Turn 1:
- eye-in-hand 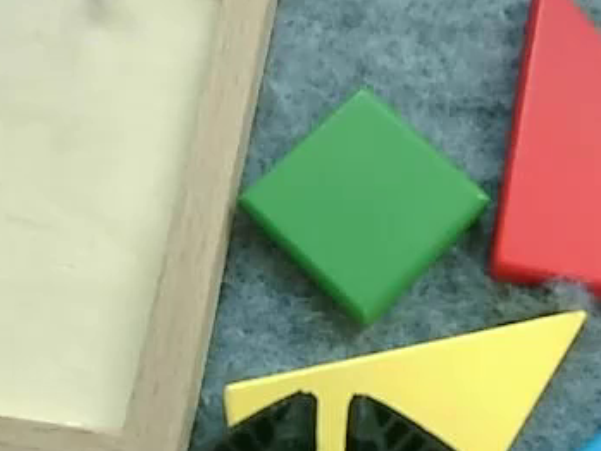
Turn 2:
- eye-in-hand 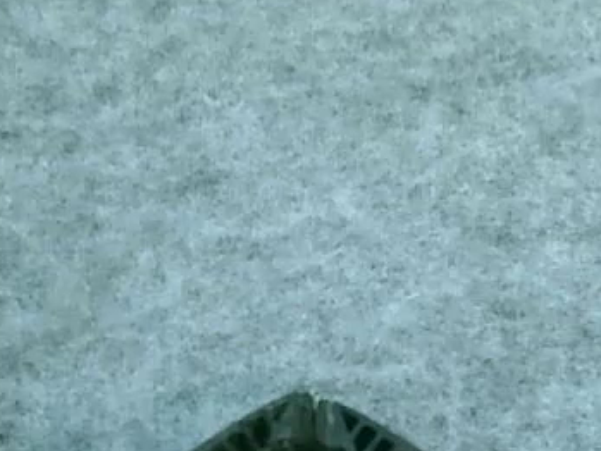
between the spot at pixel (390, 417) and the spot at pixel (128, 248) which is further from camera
the spot at pixel (128, 248)
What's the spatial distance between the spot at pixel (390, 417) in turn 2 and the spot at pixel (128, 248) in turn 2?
around 68 mm
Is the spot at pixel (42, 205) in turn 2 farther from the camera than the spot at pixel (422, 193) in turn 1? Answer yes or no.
yes
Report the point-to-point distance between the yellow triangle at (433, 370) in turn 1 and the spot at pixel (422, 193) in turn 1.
around 34 mm
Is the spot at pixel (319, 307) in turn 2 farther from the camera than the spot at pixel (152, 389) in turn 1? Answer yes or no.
yes
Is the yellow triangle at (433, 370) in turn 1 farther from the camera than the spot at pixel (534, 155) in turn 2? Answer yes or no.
no
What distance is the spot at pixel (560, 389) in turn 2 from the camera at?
around 149 mm
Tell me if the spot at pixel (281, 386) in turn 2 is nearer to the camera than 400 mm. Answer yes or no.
yes
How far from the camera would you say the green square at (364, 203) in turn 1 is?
around 147 mm
